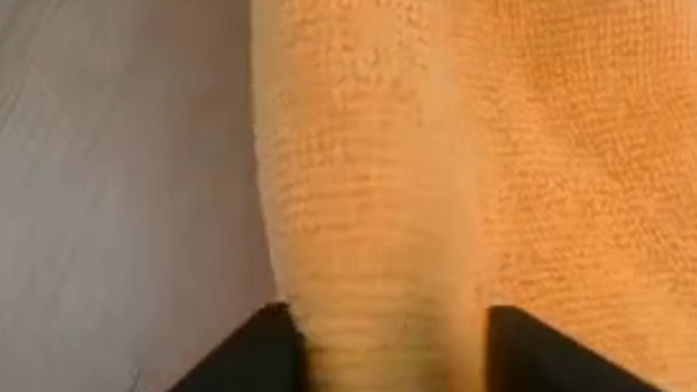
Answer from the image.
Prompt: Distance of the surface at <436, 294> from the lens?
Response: 4.6 inches

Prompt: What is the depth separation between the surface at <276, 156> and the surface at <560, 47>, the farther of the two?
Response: 1.7 inches

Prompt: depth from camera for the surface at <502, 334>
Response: 3.9 inches

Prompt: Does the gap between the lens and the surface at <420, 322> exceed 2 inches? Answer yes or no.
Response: yes

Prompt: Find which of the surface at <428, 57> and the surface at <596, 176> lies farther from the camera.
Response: the surface at <596, 176>

